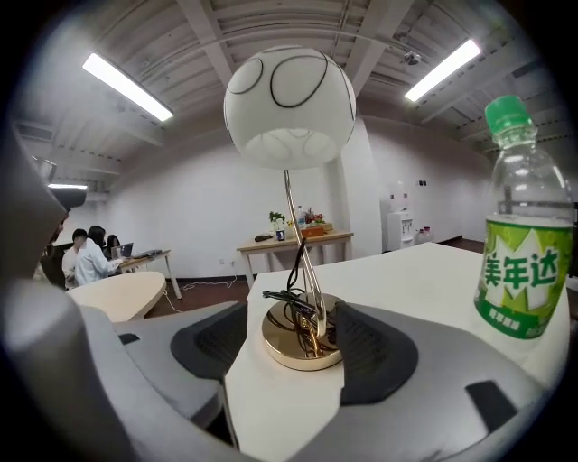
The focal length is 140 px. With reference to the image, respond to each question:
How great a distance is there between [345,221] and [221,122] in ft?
8.693

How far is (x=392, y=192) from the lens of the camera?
182.7 centimetres

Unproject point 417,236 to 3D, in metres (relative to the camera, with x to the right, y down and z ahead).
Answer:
(2.371, 0.047, 2.015)

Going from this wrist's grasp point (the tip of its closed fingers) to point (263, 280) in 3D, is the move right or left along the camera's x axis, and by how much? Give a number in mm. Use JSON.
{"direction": "left", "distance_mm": 82}

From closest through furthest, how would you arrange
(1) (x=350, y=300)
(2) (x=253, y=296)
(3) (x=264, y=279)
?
(1) (x=350, y=300)
(2) (x=253, y=296)
(3) (x=264, y=279)

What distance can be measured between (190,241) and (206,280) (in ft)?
2.548

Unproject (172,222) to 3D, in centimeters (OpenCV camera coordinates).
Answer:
(-219.8, -22.3, 208.4)

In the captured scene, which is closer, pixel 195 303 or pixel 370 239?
pixel 195 303

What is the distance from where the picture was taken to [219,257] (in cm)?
221.2

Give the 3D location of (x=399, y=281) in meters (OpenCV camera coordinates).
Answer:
(0.285, 0.125, 0.293)

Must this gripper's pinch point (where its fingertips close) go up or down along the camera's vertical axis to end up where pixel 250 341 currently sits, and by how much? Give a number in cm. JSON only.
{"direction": "down", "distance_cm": 13.3}

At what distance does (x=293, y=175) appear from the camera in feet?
6.734

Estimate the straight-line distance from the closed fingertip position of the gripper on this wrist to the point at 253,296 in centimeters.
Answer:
28.0

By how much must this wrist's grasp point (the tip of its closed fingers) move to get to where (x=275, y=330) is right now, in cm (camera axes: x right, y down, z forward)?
(-1.8, 9.7, 7.9)

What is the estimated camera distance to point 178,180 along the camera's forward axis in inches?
77.84

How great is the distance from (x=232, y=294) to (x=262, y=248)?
3.783ft

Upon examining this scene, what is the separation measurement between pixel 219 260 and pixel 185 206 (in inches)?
45.09

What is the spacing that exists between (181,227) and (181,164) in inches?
45.72

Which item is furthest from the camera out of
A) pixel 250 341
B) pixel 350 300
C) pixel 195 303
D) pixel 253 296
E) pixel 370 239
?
pixel 370 239

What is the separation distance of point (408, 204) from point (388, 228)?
20.13 inches

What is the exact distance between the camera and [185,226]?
2107mm

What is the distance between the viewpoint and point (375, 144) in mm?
2027

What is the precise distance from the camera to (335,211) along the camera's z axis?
7.089ft

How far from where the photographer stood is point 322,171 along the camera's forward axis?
2060 millimetres

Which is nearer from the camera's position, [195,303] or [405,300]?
[405,300]

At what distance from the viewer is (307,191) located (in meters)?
2.099
